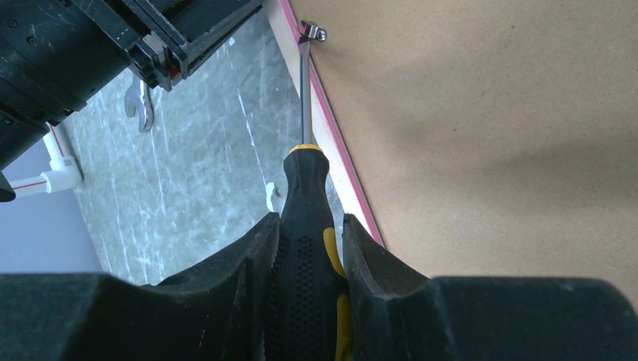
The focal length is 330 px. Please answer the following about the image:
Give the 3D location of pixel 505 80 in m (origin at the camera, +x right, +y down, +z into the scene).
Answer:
(0.092, -0.050, 0.164)

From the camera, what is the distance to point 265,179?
287 mm

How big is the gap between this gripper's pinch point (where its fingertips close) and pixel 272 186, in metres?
0.140

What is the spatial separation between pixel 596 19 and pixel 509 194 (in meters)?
0.087

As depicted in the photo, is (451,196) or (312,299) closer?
(312,299)

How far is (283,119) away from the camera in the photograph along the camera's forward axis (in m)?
0.256

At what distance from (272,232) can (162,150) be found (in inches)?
12.34

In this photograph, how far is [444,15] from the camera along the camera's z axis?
17.2 centimetres

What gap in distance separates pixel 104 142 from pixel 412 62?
1.491 feet

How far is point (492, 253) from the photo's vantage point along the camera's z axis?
190 millimetres

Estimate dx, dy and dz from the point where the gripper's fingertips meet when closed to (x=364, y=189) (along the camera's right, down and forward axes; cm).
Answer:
(3.3, -1.2, 8.0)

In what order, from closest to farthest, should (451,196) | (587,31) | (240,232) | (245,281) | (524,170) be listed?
(245,281)
(587,31)
(524,170)
(451,196)
(240,232)

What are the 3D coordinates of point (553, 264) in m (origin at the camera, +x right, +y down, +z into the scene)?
(0.122, 0.046, 0.173)

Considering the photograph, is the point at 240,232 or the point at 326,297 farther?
the point at 240,232

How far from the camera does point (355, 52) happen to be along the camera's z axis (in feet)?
0.678

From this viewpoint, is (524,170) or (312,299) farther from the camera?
(524,170)

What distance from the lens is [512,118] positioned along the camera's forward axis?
166 mm

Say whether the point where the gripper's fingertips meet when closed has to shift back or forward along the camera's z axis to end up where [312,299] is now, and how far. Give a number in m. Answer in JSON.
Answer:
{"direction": "back", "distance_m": 0.050}

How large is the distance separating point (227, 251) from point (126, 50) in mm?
118

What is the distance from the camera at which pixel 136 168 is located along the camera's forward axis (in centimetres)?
42.4

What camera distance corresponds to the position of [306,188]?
127 millimetres

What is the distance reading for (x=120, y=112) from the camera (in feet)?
1.341

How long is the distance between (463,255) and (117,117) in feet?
1.416

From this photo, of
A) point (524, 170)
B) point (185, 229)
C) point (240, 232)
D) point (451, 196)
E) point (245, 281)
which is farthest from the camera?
point (185, 229)

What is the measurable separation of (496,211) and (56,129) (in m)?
0.639

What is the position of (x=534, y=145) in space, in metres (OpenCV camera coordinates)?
(0.106, -0.017, 0.164)

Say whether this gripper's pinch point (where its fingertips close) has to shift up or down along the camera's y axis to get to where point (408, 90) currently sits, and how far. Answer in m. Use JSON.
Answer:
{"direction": "up", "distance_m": 0.071}
